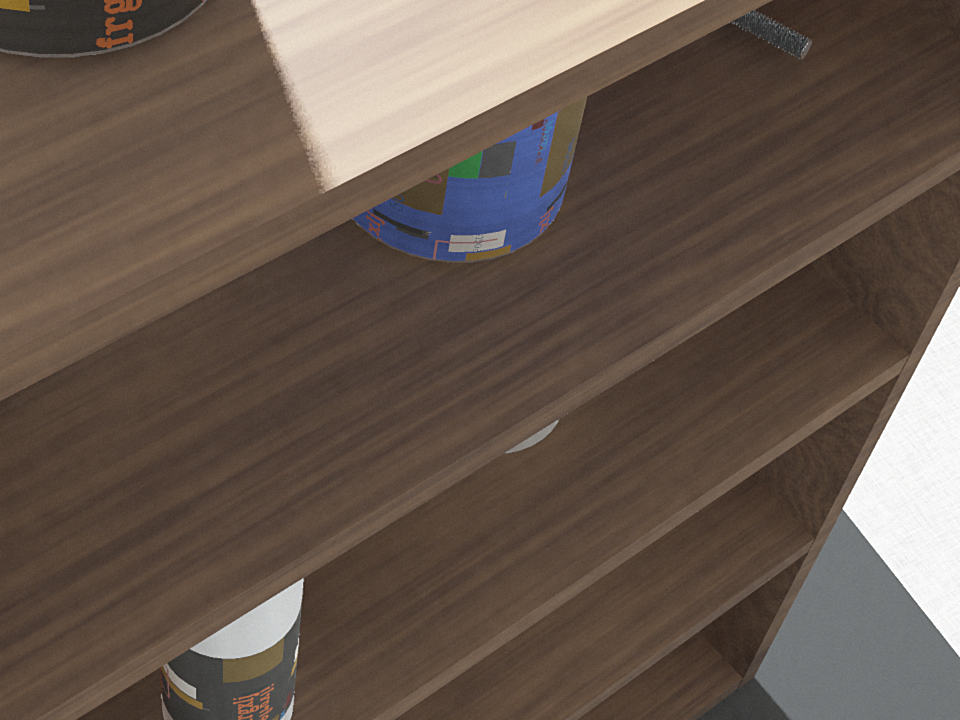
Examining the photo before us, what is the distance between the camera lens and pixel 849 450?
79.7cm

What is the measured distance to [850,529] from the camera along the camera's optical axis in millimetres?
1047

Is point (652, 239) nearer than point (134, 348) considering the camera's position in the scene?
No

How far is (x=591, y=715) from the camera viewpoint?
942mm

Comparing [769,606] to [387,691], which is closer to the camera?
[387,691]

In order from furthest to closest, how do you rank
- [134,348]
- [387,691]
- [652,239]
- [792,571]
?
[792,571]
[387,691]
[652,239]
[134,348]

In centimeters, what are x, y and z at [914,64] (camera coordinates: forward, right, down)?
(62.3, 15.1, -10.2)

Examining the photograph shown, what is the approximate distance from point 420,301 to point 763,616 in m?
0.443

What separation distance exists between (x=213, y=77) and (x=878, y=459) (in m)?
1.655

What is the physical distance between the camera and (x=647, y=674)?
0.960 meters

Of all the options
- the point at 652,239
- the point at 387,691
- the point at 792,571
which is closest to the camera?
the point at 652,239

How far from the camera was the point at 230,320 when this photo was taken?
522 mm

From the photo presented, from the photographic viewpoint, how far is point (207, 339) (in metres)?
0.517

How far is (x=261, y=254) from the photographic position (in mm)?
362

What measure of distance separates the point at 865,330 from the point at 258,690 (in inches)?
12.31

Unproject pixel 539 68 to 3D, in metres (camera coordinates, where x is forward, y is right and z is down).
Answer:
(0.390, 0.013, -0.063)

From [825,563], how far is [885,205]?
1.565 feet

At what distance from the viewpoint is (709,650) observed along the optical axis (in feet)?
3.193

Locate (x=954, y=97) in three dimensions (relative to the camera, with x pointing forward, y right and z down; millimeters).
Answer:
(615, 162, -90)

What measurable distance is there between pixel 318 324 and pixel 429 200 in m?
0.049

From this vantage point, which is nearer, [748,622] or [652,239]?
[652,239]

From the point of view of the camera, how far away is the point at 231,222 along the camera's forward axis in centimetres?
35.4

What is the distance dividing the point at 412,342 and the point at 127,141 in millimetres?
174
